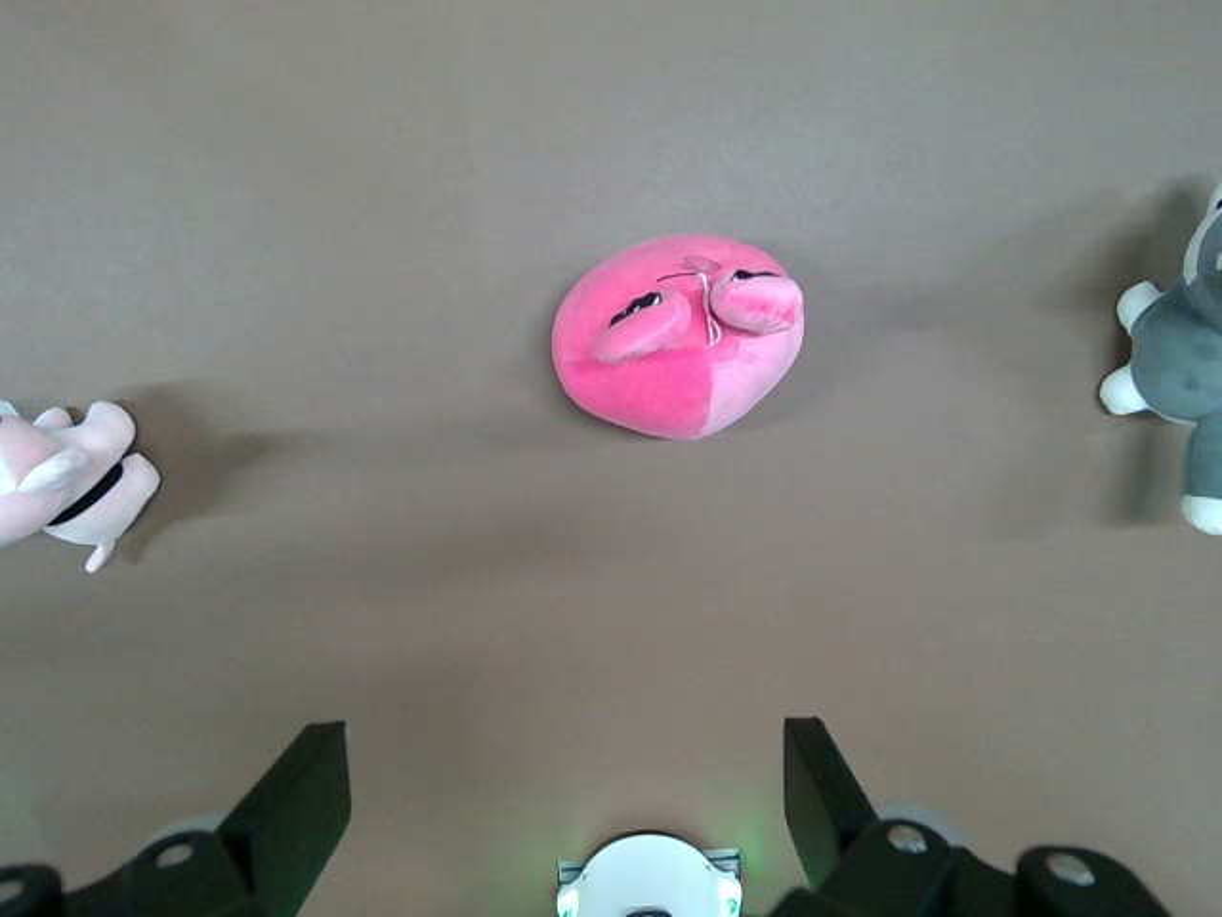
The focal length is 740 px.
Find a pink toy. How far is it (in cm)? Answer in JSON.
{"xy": [673, 339], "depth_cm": 46.0}
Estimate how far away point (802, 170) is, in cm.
60.1
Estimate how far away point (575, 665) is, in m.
0.70
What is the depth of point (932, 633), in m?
0.70
